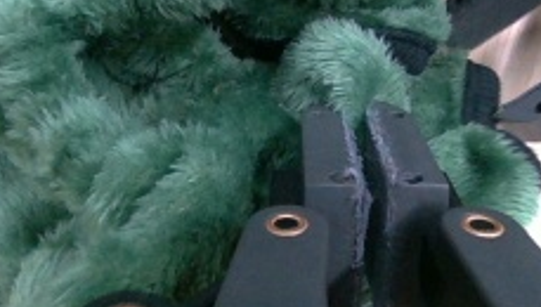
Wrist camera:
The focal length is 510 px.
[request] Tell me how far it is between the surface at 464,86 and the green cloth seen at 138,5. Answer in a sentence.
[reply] The distance of the surface at 464,86 from the green cloth seen at 138,5 is about 9.2 cm.
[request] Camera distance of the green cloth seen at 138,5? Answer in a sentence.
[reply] The distance from the camera to the green cloth seen at 138,5 is 8.4 cm.
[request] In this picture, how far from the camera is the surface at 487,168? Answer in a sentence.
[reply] The distance from the camera to the surface at 487,168 is 12.3 cm.
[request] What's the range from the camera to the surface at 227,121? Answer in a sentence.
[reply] The surface at 227,121 sits 9.7 cm from the camera.
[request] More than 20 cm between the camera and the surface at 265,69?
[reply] no
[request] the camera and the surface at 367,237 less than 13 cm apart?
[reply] yes
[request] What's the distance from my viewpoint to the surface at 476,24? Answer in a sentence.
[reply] Along the camera's viewing axis, the surface at 476,24 is 15.0 cm out.
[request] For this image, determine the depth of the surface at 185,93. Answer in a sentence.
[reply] In this image, the depth of the surface at 185,93 is roughly 11.0 cm.
